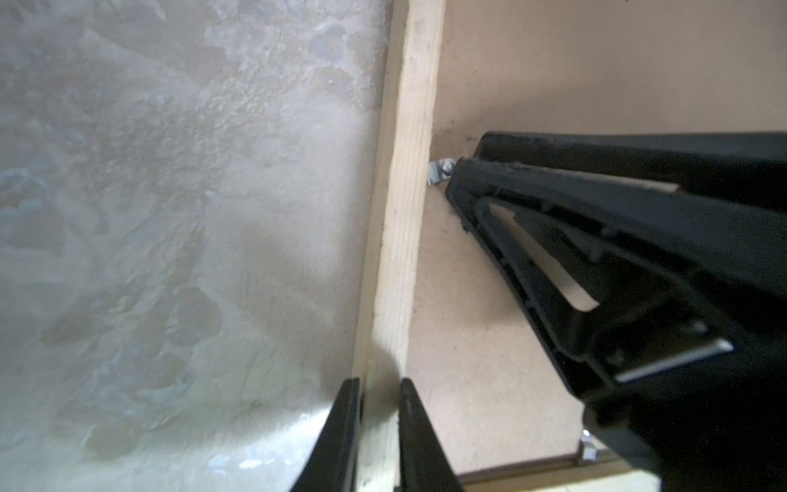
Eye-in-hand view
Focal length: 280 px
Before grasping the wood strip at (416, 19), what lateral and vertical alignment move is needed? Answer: Adjust 1.5 cm to the right and 10.9 cm up.
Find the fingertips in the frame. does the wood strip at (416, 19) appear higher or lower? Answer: In the frame, the wood strip at (416, 19) appears higher than the fingertips.
